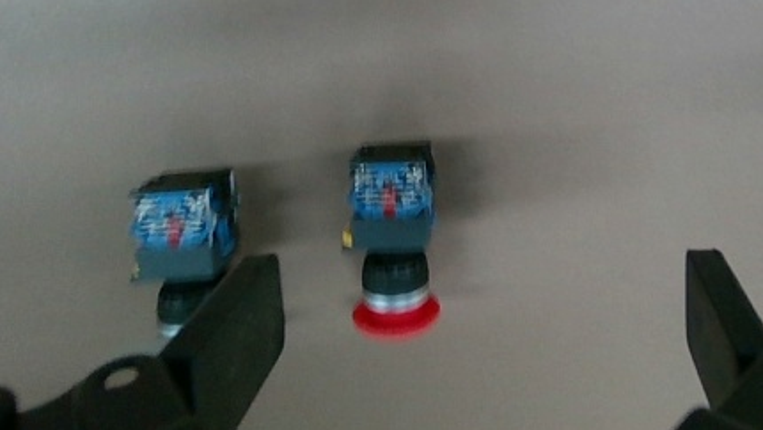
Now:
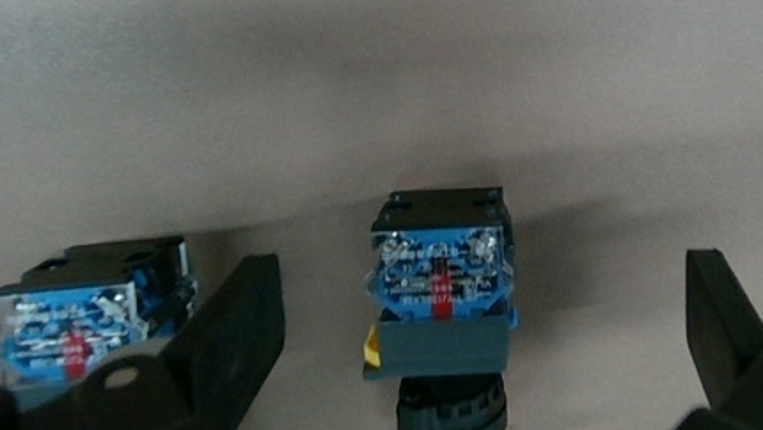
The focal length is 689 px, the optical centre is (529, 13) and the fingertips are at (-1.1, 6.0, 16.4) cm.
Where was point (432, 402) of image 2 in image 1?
[382, 264]
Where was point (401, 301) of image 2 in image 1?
[365, 207]
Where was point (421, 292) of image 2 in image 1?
[377, 202]
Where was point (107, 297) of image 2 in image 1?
[193, 197]
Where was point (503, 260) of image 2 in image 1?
[425, 184]
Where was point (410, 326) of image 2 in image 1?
[370, 223]
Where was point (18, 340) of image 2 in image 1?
[141, 224]
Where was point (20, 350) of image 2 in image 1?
[142, 230]
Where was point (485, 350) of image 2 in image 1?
[414, 239]
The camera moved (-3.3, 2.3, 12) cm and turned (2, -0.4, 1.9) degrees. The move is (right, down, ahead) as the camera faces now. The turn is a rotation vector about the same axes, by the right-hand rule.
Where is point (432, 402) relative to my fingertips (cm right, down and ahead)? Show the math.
Same point in image 1: (382, 264)
Lens distortion: small
Corrected for the turn = (382, 264) rotated by (-2, 0.4, -1.9) degrees = (394, 296)
Parallax in y = 296 − 402 = -106 px
Pixels from centre = 296 − 13 = 283 px
Depth = (focal length × move down − pixels from centre × move ahead) / parallax = (689 × 2.3 − 283 × 12) / (-106) = (1584.7 − 3396) / (-106) = -1811.3 / (-106) = 17.1 cm
Right of the camera = (x − centre x) × depth / focal length = (432 − 529) × 17.1 / 689 = -2.4 cm
Down from the camera = (y − centre y) × depth / focal length = (402 − 13) × 17.1 / 689 = 9.7 cm
Offset = (right, down, depth) − fingertips = (-2.4, 9.7, 17.1) − (-1.1, 6.0, 16.4) = (-1.3, 3.7, 0.7) cm
Is that point where the fingertips would close? no
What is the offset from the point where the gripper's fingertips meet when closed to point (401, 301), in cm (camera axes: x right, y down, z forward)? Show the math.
Same point in image 1: (365, 207)
Lens distortion: small
Corrected for the turn = (365, 207) rotated by (-2, 0.4, -1.9) degrees = (375, 238)
Parallax in y = 238 − 301 = -63 px
Pixels from centre = 238 − 13 = 225 px
Depth = (focal length × move down − pixels from centre × move ahead) / parallax = (689 × 2.3 − 225 × 12) / (-63) = (1584.7 − 2700) / (-63) = -1115.3 / (-63) = 17.7 cm
Right of the camera = (x − centre x) × depth / focal length = (401 − 529) × 17.7 / 689 = -3.3 cm
Down from the camera = (y − centre y) × depth / focal length = (301 − 13) × 17.7 / 689 = 7.4 cm
Offset = (right, down, depth) − fingertips = (-3.3, 7.4, 17.7) − (-1.1, 6.0, 16.4) = (-2.2, 1.4, 1.3) cm
Is that point where the fingertips would close? maybe
